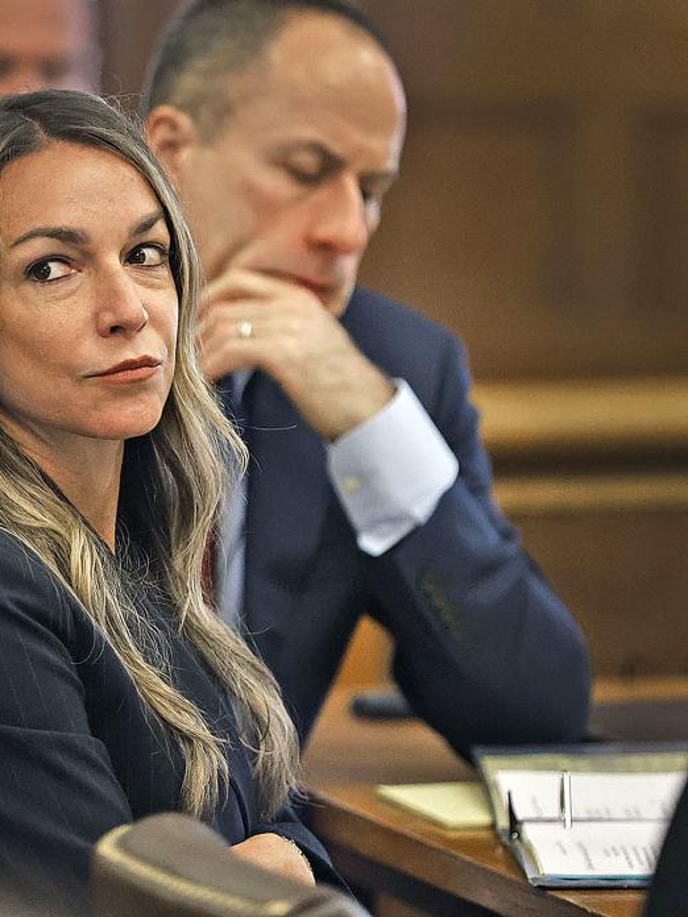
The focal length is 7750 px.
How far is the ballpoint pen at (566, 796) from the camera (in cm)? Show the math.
Edge pixels: (565, 772), (567, 828)
True size across the view ≈ 3.5 cm
Apparent size = √((567 − 565)² + (828 − 772)²) = 56 px
Depth = focal length × true size ÷ apparent size = 7750 × 3.5 ÷ 56 = 484.4 cm
